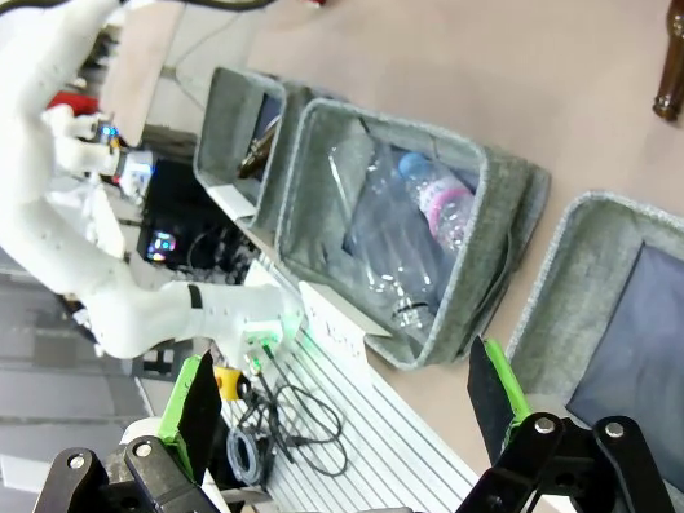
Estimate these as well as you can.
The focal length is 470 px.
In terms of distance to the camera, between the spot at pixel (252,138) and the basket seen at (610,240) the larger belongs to the spot at pixel (252,138).
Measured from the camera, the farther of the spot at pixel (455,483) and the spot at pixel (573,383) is the spot at pixel (455,483).
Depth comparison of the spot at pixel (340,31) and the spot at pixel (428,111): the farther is the spot at pixel (340,31).
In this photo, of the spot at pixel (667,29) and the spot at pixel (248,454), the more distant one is the spot at pixel (248,454).
